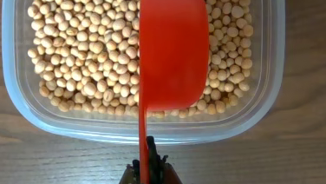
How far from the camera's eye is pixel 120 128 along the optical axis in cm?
16.6

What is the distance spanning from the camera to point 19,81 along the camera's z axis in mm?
163

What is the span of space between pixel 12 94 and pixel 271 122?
188 millimetres

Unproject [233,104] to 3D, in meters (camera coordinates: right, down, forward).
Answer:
(0.041, 0.007, 0.173)

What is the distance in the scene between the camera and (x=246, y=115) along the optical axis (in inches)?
6.42

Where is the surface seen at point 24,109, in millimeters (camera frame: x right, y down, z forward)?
(-83, 11, 163)

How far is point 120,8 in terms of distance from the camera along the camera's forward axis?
0.575 feet

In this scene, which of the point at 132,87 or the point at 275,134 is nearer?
the point at 132,87

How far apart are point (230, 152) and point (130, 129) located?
0.101 meters

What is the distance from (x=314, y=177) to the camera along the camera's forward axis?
0.756 feet

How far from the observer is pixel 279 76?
6.31 inches

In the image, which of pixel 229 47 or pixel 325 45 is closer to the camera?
pixel 229 47

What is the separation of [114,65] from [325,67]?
0.531 ft

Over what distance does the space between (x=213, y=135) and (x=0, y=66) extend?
0.190 meters

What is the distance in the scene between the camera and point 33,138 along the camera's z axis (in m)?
0.238

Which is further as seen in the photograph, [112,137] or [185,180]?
[185,180]

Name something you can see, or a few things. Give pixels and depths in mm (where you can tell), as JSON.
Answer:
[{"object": "clear plastic tub", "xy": [270, 46]}, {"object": "small tan-yellow beans", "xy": [83, 36], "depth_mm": 174}, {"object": "red plastic scoop", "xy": [172, 46]}]

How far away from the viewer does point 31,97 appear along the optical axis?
0.549 feet
